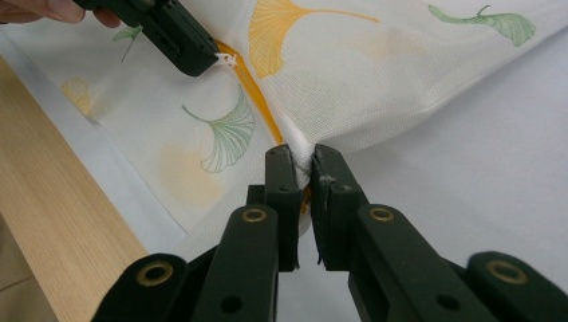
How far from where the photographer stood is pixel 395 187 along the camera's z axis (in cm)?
16.0

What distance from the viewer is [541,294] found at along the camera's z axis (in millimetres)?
51

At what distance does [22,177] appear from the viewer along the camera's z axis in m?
0.231

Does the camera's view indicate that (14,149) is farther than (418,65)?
Yes

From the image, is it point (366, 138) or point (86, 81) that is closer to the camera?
point (366, 138)

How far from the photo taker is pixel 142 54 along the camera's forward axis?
0.228 metres

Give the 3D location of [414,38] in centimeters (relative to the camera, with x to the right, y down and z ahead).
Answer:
(7.5, -7.0, 16.5)

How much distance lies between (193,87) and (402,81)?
5.45 inches

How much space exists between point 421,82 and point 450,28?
5.9 centimetres

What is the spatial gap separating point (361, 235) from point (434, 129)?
0.127m

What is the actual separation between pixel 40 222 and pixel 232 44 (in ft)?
0.628

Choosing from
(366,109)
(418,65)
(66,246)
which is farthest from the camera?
(66,246)

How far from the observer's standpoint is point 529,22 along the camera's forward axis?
0.177m

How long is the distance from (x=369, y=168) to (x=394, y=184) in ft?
0.054

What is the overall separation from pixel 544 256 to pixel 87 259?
26.4cm

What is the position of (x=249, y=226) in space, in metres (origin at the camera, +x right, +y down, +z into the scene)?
(-0.008, 0.015, 0.067)

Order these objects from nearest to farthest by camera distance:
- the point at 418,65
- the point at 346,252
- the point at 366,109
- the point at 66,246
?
the point at 346,252
the point at 366,109
the point at 418,65
the point at 66,246

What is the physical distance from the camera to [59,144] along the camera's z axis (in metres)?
0.236

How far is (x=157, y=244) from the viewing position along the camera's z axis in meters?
0.178

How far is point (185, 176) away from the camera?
0.187 meters

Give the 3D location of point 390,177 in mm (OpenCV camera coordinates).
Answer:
(60, 10, 163)

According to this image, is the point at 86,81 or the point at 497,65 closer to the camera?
the point at 497,65

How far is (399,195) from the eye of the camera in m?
0.159
